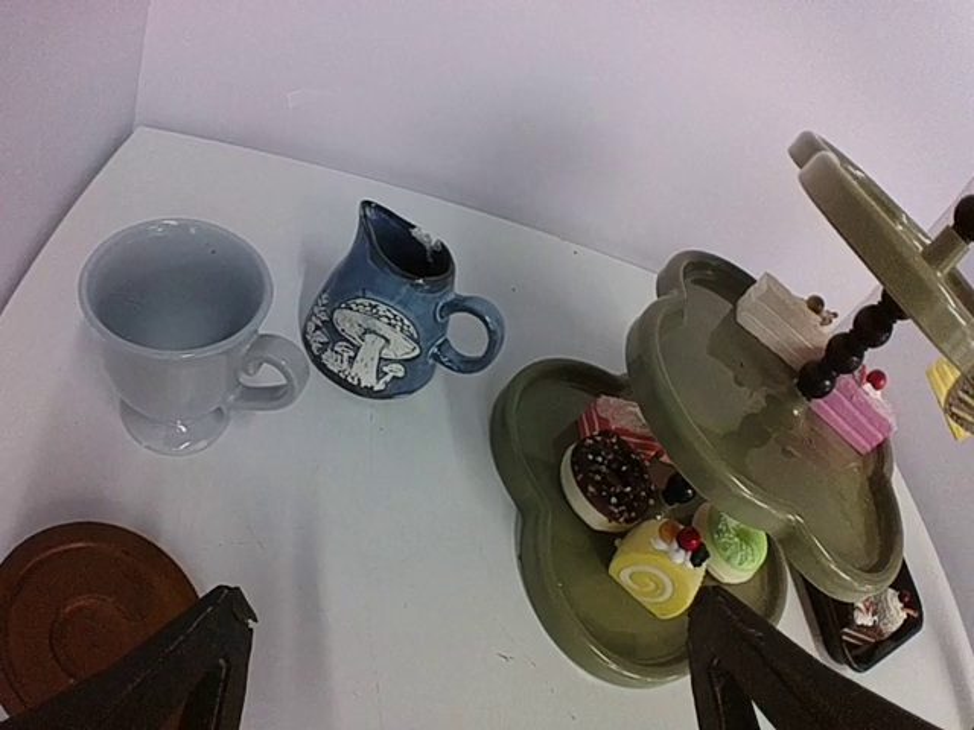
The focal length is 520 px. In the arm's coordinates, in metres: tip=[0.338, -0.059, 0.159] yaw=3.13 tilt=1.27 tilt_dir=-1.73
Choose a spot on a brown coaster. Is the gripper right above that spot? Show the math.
Brown coaster: at (89, 589)
Spot straight below the gripper: (321, 699)
Gap right in the image ≈ -0.114 m
Gap up in the image ≈ 0.019 m
Image right, in the arm's axes = (cos(yaw), sin(yaw)) = (cos(3.13), sin(3.13)) = (-1.000, 0.012)
Image up, in the arm's axes = (-sin(yaw), cos(yaw)) = (-0.012, -1.000)
Move = gap right × image right + gap up × image up = -0.114 × (-1.000, 0.012) + 0.019 × (-0.012, -1.000) = (0.114, -0.020) m
Goal = tip + move = (0.338, -0.059) + (0.114, -0.020) = (0.452, -0.079) m
Length of the move = √(0.114² + (-0.020)²) = 0.116 m
Lined up (within 0.02 m)? 0.116 ≥ 0.02, so no
